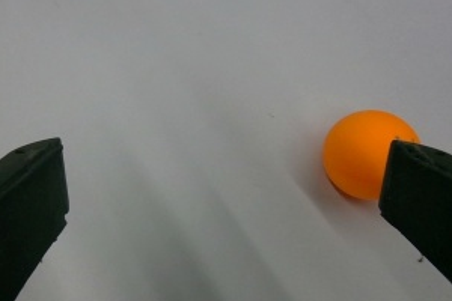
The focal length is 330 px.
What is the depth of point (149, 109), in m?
0.172
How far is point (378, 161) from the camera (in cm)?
13.0
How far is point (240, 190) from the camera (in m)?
0.156
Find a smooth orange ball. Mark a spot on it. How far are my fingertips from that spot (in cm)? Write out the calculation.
Where the fingertips would meet: at (221, 149), depth ≈ 11.2 cm
Smooth orange ball: at (360, 136), depth ≈ 13.5 cm
Ahead = object depth - fingertip depth = 13.5 - 11.2 = 2.3 cm
Right of the fingertips ≈ 6.0 cm
Down from the fingertips ≈ -0.4 cm
Distance = √(ahead² + right² + down²) = √(2.3² + 6.0² + (-0.4)²) = 6.4 cm
